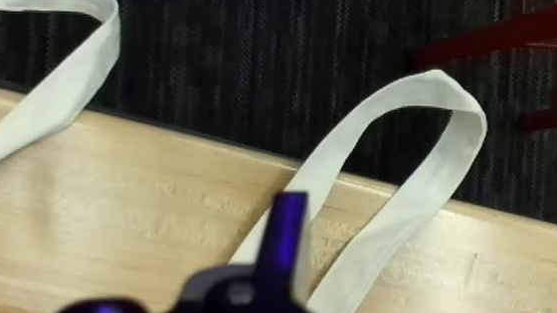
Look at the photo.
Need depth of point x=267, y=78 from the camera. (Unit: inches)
51.8in
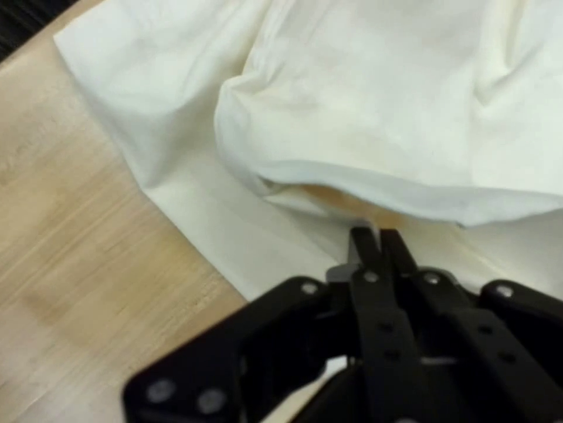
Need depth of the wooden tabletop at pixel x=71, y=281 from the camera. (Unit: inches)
10.4in
